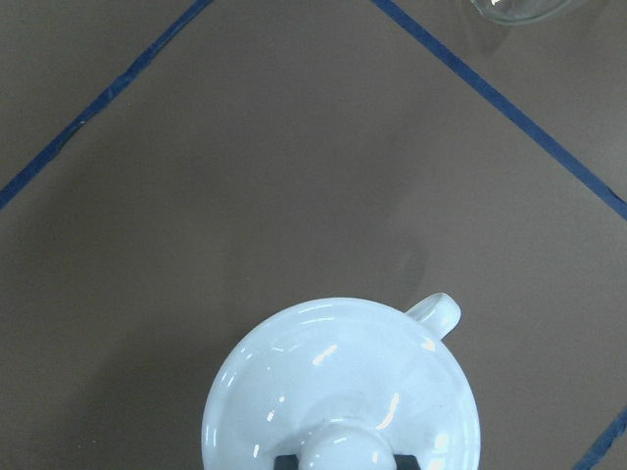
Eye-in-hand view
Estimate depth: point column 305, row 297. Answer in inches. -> 11.7 inches.
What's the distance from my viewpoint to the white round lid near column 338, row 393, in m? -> Its depth is about 0.180 meters.
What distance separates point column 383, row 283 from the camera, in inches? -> Roughly 11.7 inches.
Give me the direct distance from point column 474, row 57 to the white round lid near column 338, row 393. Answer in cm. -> approx 25.2 centimeters
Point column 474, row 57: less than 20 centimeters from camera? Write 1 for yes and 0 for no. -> 0
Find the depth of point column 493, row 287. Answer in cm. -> Approximately 29.6 centimeters.
